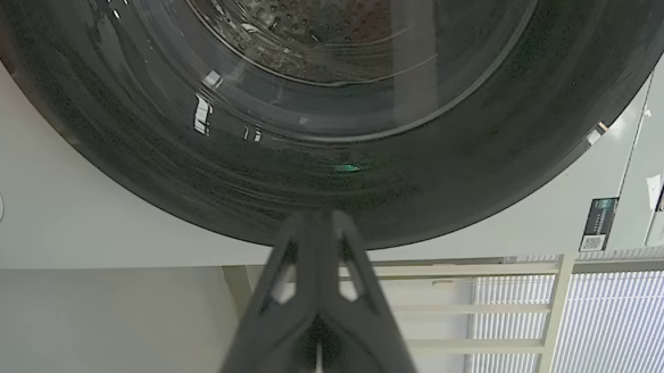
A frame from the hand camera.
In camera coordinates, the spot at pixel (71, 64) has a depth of 38 cm.
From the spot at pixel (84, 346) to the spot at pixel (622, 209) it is 80 cm.
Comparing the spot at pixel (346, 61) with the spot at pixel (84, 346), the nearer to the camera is the spot at pixel (346, 61).
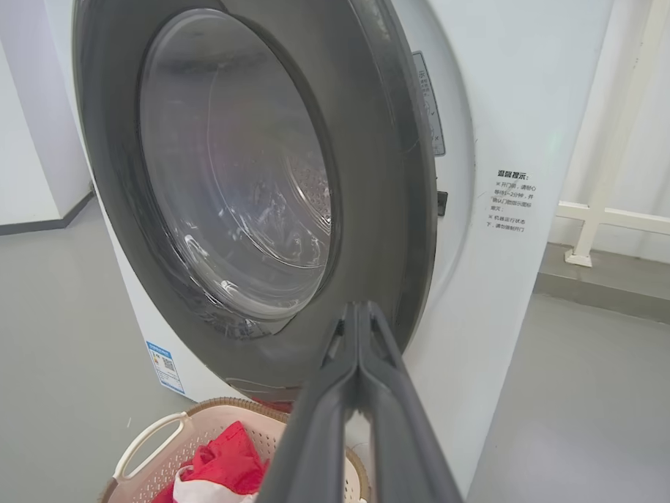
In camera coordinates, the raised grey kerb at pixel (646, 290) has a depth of 93 cm.
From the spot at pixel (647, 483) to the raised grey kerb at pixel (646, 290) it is 61 cm.
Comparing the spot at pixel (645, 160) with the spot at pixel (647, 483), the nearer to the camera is the spot at pixel (647, 483).
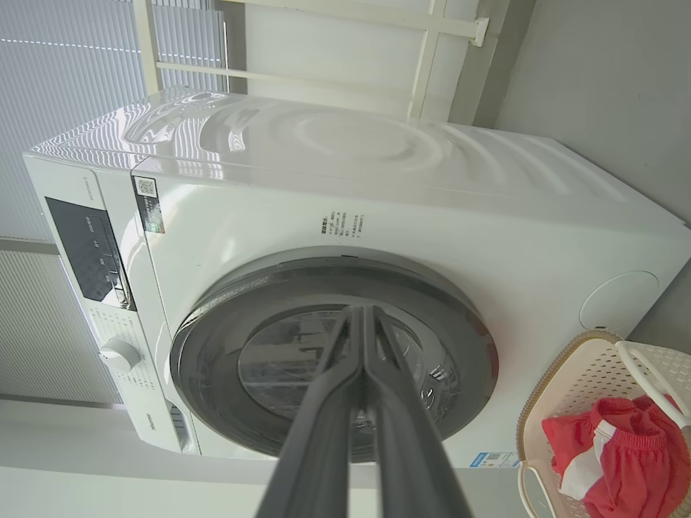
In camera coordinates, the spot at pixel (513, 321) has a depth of 47 cm.
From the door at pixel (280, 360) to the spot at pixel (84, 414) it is 192 cm.
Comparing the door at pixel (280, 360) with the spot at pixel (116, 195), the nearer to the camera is the spot at pixel (116, 195).
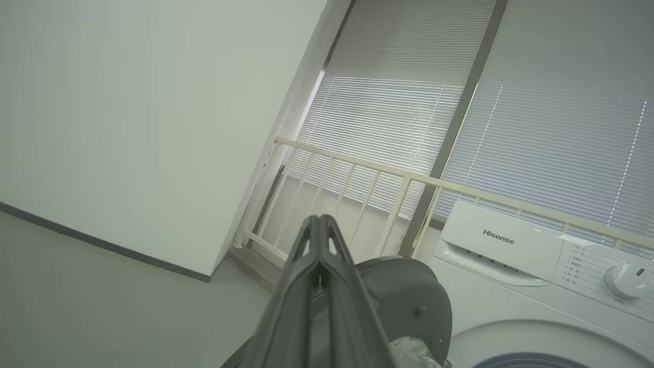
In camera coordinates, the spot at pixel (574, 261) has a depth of 38 cm.
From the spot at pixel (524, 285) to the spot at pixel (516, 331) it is 8 cm.
